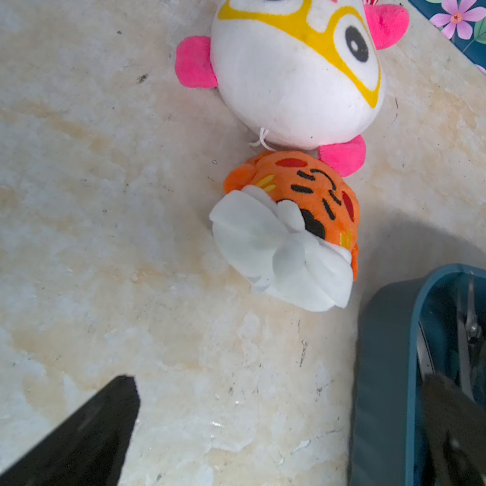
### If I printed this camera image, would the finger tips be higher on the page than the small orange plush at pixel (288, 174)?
No.

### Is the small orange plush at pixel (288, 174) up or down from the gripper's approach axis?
For pointing at the small orange plush at pixel (288, 174), the required vertical shift in the gripper's own frame is up.

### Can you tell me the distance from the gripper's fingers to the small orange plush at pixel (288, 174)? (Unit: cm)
Looks like 11.6cm.

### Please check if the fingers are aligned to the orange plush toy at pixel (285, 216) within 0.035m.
yes

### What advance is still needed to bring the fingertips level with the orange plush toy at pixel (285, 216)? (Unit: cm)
The orange plush toy at pixel (285, 216) is 8.1cm ahead.

